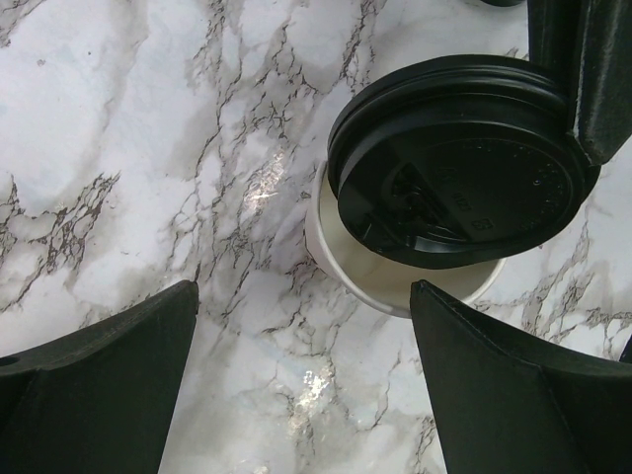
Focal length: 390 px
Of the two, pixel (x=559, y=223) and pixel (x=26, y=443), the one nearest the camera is pixel (x=26, y=443).
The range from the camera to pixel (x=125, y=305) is 23.4 centimeters.
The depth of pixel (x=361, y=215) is 13.6 centimeters.
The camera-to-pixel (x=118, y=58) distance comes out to 24.3 centimeters.
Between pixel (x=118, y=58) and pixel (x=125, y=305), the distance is 15.6 centimeters.
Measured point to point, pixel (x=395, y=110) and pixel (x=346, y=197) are 3.2 centimeters apart.
